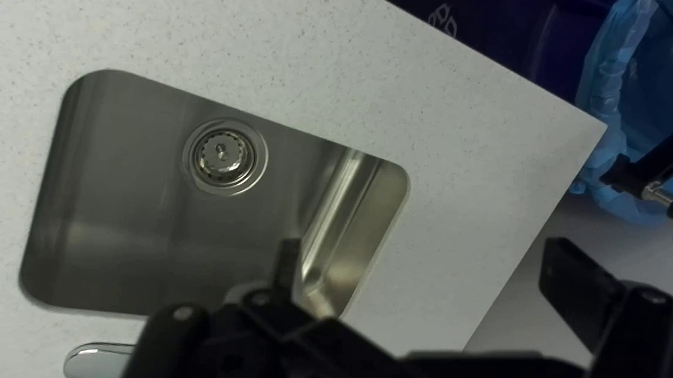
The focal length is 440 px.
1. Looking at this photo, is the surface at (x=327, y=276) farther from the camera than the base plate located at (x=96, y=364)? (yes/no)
Yes
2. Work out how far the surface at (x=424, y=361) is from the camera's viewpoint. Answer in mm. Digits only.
96
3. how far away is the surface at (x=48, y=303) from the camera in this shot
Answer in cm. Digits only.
46.1
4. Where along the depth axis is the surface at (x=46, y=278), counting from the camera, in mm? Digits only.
492
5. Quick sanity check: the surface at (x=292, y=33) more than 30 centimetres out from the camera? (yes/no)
Yes
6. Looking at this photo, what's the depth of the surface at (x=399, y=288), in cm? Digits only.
61.9
